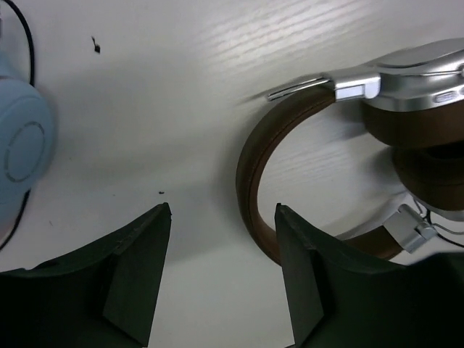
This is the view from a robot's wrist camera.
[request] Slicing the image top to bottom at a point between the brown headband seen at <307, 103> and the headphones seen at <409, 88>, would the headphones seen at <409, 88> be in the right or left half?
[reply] Right
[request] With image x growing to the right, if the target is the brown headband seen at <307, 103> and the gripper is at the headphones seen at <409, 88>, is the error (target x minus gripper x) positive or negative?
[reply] Negative
